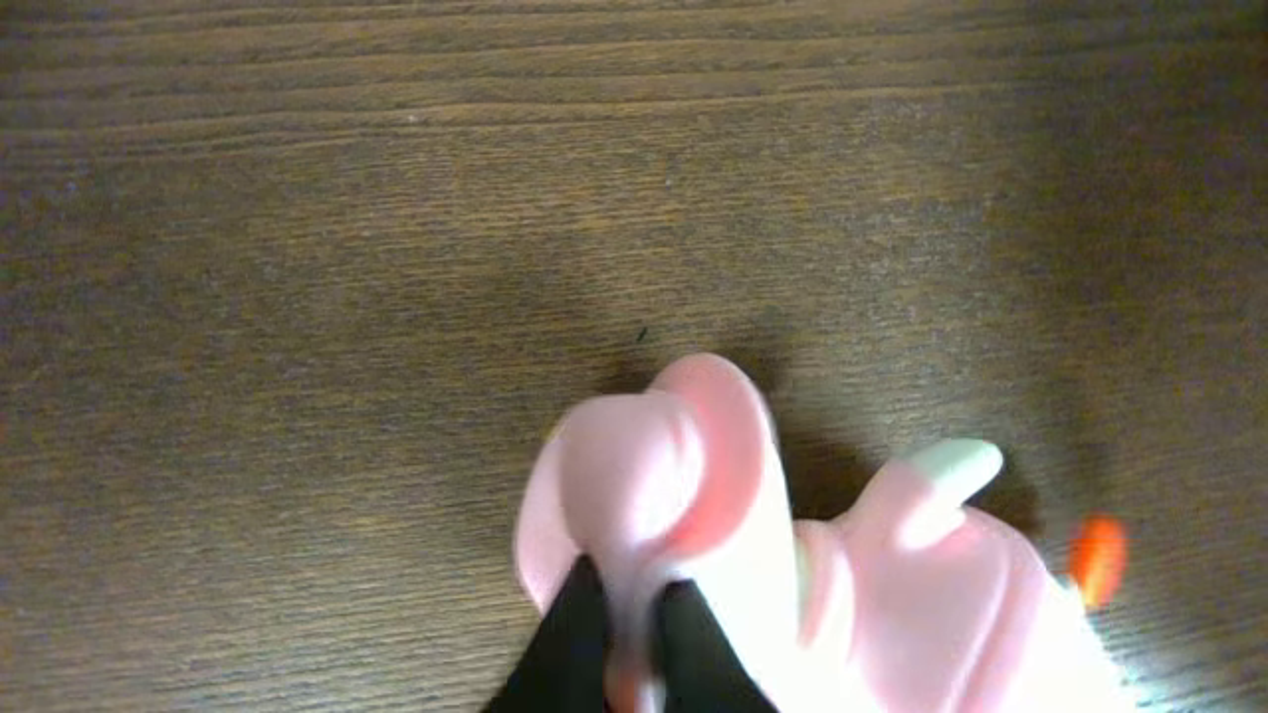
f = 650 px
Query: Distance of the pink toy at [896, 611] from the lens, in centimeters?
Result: 11.1 centimeters
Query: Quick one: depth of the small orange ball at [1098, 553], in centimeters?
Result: 14.7 centimeters
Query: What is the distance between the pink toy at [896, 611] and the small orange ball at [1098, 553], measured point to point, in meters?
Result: 0.071 meters
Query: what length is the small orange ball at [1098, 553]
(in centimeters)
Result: 2.1 centimeters
